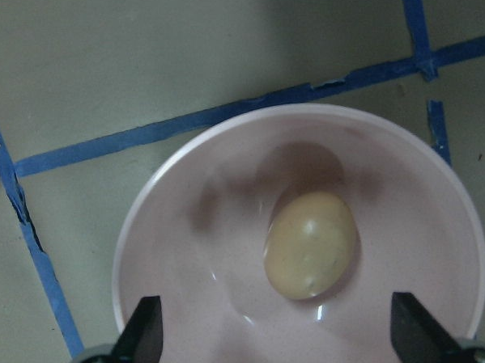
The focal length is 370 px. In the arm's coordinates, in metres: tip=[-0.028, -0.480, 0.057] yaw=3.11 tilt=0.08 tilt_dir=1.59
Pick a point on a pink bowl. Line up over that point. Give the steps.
Pink bowl: at (190, 247)
Where the gripper would land: (269, 275)
Error right in the image ≈ -0.040 m
Error up in the image ≈ 0.011 m
Image right, in the arm's axes = (cos(yaw), sin(yaw)) = (cos(3.11), sin(3.11)) = (-1.000, 0.032)
Image up, in the arm's axes = (-sin(yaw), cos(yaw)) = (-0.032, -1.000)
Move = error right × image right + error up × image up = -0.040 × (-1.000, 0.032) + 0.011 × (-0.032, -1.000) = (0.040, -0.012) m
Target = tip + move = (-0.028, -0.480) + (0.040, -0.012) = (0.012, -0.492) m
Distance to move = √(0.040² + (-0.012)²) = 0.042 m
Lined up before moving (within 0.02 m)? 0.042 ≥ 0.02, so no
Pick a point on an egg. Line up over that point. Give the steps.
Egg: at (312, 233)
Where the gripper would land: (269, 275)
Error right in the image ≈ 0.021 m
Error up in the image ≈ 0.024 m
Image right, in the arm's axes = (cos(yaw), sin(yaw)) = (cos(3.11), sin(3.11)) = (-1.000, 0.032)
Image up, in the arm's axes = (-sin(yaw), cos(yaw)) = (-0.032, -1.000)
Move = error right × image right + error up × image up = 0.021 × (-1.000, 0.032) + 0.024 × (-0.032, -1.000) = (-0.022, -0.023) m
Target = tip + move = (-0.028, -0.480) + (-0.022, -0.023) = (-0.050, -0.503) m
Distance to move = √((-0.022)² + (-0.023)²) = 0.032 m
Lined up before moving (within 0.02 m)? 0.032 ≥ 0.02, so no
